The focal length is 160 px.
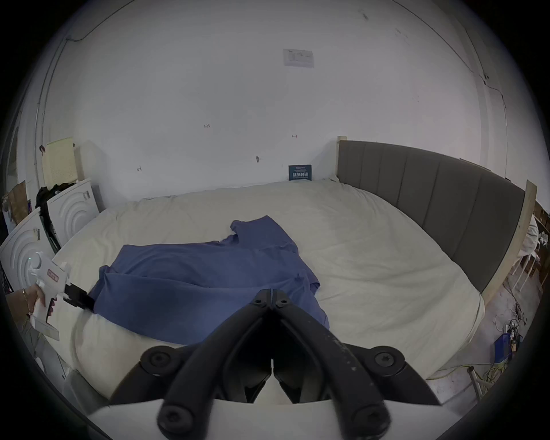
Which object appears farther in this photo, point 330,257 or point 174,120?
point 174,120

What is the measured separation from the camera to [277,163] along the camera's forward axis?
3.679ft

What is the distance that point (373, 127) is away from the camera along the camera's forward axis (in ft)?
3.45

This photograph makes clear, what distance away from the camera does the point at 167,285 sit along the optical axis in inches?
12.27

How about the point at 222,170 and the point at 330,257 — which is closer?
the point at 330,257

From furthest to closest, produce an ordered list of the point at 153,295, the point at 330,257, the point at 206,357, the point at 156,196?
the point at 156,196 → the point at 330,257 → the point at 153,295 → the point at 206,357

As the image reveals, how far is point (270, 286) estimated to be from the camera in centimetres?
32.9

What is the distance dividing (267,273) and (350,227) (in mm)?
329

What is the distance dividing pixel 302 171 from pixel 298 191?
0.36m

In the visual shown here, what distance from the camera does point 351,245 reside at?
0.44 m

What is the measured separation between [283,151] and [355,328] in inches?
43.47

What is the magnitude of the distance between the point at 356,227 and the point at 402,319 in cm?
34.7

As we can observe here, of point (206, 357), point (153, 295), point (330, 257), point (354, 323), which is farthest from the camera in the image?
point (330, 257)

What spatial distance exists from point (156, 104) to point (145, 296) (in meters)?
1.27

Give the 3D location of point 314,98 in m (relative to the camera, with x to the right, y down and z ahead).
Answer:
(0.286, -0.874, 0.930)

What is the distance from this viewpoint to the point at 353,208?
63.7 cm

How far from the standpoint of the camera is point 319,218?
587 millimetres

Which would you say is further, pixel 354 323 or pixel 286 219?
pixel 286 219

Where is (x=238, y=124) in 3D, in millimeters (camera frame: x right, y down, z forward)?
(-248, -649, 965)

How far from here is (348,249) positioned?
1.384 feet

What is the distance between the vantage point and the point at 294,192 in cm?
87.9

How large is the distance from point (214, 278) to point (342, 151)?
1.06 meters

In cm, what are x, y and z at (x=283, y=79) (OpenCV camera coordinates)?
(5.8, -97.4, 84.6)
